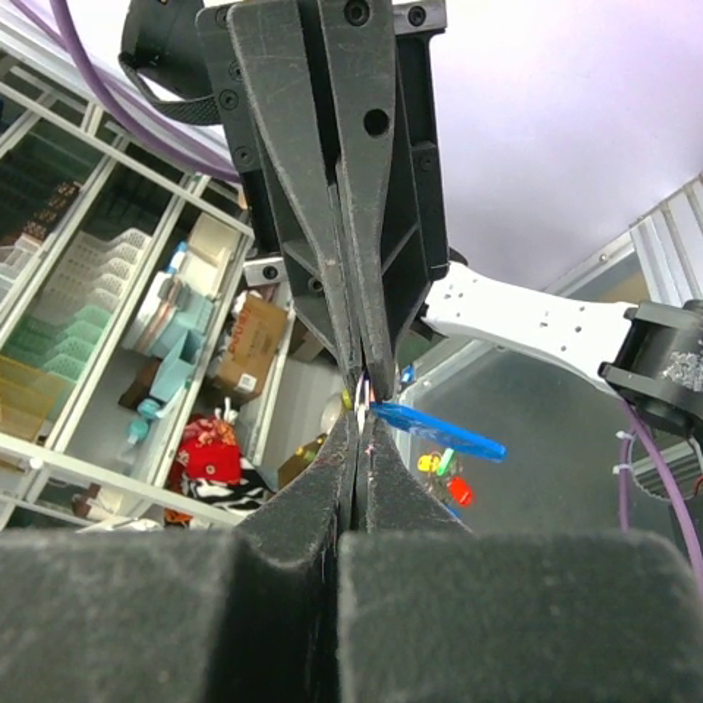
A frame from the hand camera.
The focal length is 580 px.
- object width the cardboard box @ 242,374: 189 mm.
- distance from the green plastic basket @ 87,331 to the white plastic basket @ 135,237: 568 mm.
